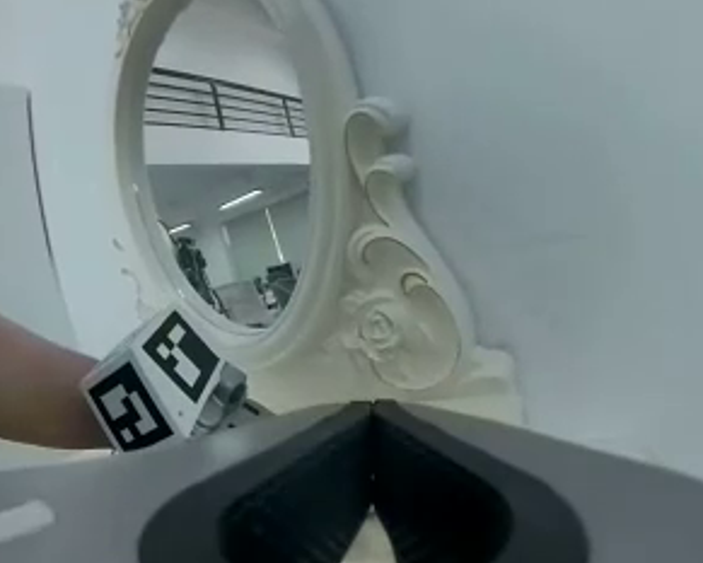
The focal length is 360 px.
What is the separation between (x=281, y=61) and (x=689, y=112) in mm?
444

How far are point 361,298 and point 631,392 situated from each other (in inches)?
11.79

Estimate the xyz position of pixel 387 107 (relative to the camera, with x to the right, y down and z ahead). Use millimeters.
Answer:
(35, -173, 336)

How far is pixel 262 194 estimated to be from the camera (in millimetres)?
503

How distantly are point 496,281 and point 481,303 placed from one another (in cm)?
2.8

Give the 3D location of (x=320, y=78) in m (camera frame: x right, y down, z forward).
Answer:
(-0.035, -0.211, 0.344)

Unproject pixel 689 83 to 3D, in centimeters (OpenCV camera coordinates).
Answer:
(28.1, -15.4, 20.2)

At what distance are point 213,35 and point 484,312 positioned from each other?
546 millimetres

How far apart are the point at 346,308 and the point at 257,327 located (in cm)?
22.0

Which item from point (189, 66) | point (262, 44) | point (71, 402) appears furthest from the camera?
point (189, 66)

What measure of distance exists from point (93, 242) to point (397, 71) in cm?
83.6

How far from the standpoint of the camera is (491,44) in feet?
0.899

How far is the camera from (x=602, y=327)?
306 millimetres

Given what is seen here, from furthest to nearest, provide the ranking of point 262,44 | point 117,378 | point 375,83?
point 262,44 > point 375,83 > point 117,378

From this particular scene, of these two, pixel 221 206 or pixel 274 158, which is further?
pixel 221 206

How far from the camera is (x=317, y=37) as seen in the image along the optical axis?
33.5cm

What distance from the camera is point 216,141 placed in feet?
1.743

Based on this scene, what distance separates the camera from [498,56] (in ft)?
0.901

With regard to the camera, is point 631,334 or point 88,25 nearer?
point 631,334

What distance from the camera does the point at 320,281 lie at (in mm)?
414

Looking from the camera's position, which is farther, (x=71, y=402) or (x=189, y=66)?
(x=189, y=66)

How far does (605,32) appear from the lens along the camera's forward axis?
0.734ft

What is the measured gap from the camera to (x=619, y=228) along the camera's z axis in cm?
27.1
